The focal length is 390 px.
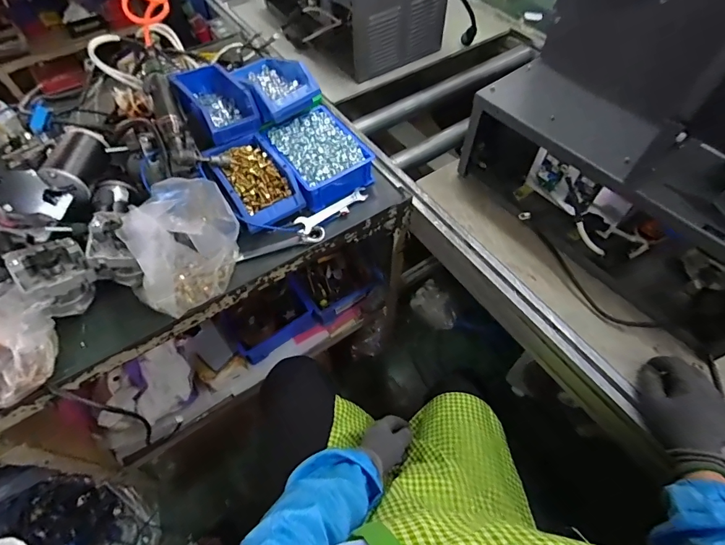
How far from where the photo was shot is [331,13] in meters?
1.054

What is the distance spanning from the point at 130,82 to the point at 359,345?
36.48 inches

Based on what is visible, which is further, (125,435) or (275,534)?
(125,435)

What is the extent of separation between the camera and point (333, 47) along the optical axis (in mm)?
1130

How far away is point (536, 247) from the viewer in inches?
27.02

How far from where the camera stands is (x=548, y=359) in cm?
62.8

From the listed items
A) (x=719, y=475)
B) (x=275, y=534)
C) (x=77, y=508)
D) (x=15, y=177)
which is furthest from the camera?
(x=77, y=508)

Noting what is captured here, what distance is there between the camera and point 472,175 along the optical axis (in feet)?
2.545

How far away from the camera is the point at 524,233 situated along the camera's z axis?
27.74 inches

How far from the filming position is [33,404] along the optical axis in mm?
555

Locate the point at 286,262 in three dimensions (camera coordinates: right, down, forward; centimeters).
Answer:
(-13.4, -1.8, 69.0)

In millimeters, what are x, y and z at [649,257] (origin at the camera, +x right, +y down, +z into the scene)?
(466, -25, 639)

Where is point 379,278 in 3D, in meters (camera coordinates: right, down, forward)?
(0.047, 0.016, 1.083)

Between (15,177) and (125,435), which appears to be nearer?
(15,177)

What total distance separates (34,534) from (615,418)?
1425 mm

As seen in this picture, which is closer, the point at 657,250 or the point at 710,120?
the point at 710,120

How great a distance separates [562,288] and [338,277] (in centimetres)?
60.2

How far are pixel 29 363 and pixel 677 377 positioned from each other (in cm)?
86.1

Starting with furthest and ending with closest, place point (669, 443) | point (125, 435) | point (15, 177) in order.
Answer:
point (125, 435) → point (15, 177) → point (669, 443)

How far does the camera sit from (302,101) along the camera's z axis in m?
0.762

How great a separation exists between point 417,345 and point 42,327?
105.2 centimetres

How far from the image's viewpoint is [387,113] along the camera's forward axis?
3.411 ft

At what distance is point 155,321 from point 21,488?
2.749ft
